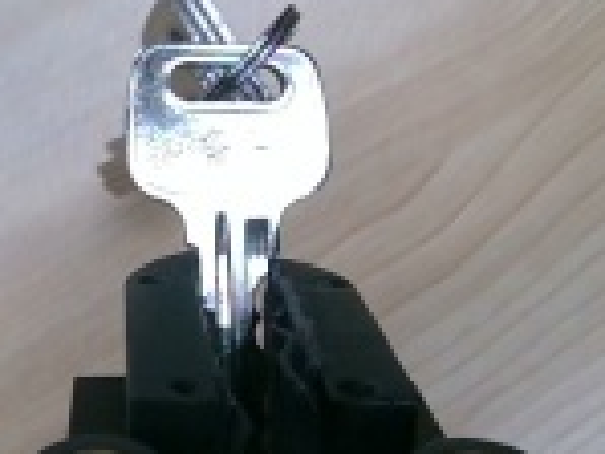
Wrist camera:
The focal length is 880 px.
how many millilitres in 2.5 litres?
2.5 litres is 2500 millilitres.
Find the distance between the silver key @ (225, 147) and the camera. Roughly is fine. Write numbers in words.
Thirteen centimetres.
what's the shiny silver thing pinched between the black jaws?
a key
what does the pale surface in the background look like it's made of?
wood or wood-look laminate
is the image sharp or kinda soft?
It's soft and low-res, with fine detail smeared out.
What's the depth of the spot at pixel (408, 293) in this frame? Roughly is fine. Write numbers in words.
Twenty centimetres.
